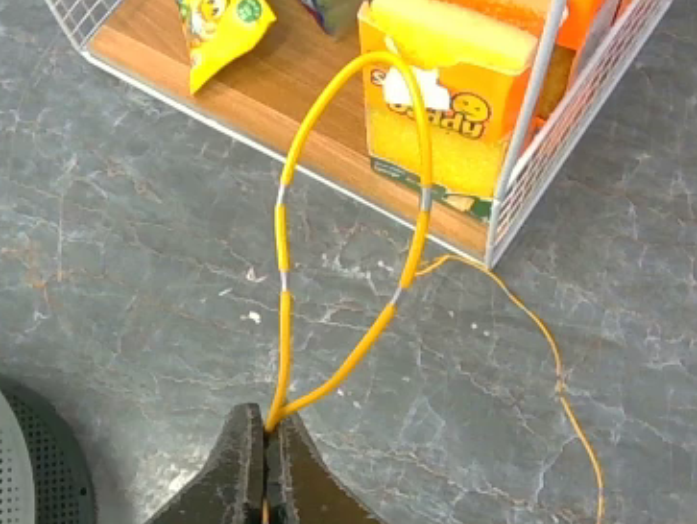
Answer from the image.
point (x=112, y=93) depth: 0.482 metres.
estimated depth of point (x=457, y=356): 0.392 metres.
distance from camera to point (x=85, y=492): 0.365 metres.
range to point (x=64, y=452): 0.368 metres.
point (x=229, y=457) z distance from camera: 0.112 metres.
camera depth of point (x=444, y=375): 0.388 metres.
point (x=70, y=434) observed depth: 0.385 metres.
